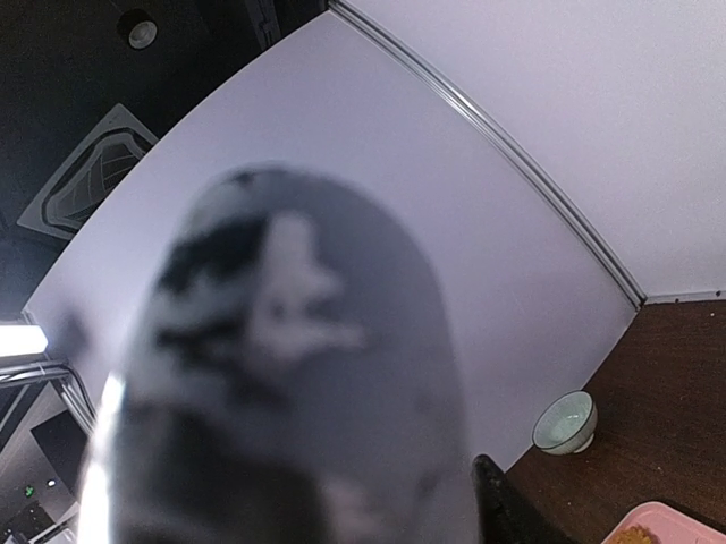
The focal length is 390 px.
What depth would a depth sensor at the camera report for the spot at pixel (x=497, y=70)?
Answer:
58.2 cm
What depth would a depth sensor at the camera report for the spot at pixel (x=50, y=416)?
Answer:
63.2 cm
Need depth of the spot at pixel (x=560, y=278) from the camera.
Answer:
69.1 cm
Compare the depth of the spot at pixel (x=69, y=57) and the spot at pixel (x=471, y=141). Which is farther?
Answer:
the spot at pixel (x=69, y=57)
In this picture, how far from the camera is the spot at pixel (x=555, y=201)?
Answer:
69.2 cm
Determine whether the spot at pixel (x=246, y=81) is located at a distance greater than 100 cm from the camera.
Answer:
no
